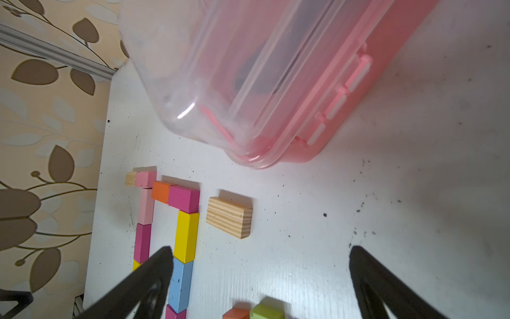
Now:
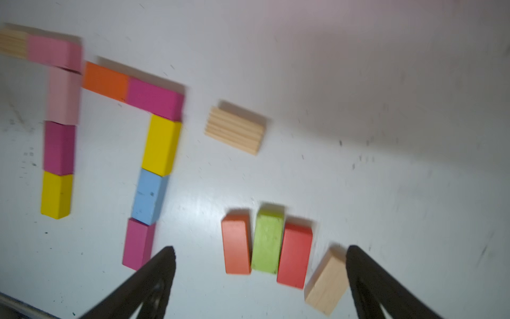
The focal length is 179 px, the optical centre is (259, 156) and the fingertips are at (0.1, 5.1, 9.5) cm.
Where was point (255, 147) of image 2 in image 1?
[240, 231]
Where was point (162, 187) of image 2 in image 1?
[186, 274]
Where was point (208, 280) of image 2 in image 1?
out of view
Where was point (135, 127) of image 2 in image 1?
[174, 221]
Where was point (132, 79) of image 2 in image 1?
[171, 186]
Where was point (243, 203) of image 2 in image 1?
[245, 294]
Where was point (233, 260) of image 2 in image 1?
out of view
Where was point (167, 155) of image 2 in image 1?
[186, 243]
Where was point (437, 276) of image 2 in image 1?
out of view
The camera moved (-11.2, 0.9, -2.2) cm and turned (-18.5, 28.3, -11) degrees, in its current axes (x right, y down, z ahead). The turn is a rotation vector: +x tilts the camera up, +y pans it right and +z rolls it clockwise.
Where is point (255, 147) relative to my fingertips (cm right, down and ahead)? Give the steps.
Match in image 1: (240, 231)
Lens distortion: small
Corrected for the turn = (240, 231) rotated by (18.5, -28.3, 11) degrees = (131, 162)
Disparity in x = 131 - 255 = -124 px
Pixels from centre = 131 - 259 = -128 px
Depth = (focal length * move right - pixels from centre * move ahead) / disparity = (179 * (-11.2) - (-128) * (-2.2)) / (-124) = (-2004.8 - 281.6) / (-124) = -2286.4 / (-124) = 18.4 cm
Right of the camera ≈ -0.3 cm
Down from the camera ≈ -0.8 cm
Offset = (right, down, depth) - fingertips = (-0.3, -0.8, 18.4) - (0.1, 5.1, 9.5) = (-0.4, -5.9, 8.9) cm
Between the fingers? no
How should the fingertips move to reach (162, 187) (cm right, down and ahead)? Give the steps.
Match in image 1: (186, 274)
Lens distortion: small
Corrected for the turn = (186, 274) rotated by (18.5, -28.3, 11) degrees = (45, 206)
Disparity in x = 45 - 162 = -117 px
Pixels from centre = 45 - 259 = -214 px
Depth = (focal length * move right - pixels from centre * move ahead) / disparity = (179 * (-11.2) - (-214) * (-2.2)) / (-117) = (-2004.8 - 470.8) / (-117) = -2475.6 / (-117) = 21.2 cm
Right of the camera ≈ -11.6 cm
Down from the camera ≈ 3.5 cm
Offset = (right, down, depth) - fingertips = (-11.6, 3.5, 21.2) - (0.1, 5.1, 9.5) = (-11.7, -1.6, 11.7) cm
Between the fingers? no
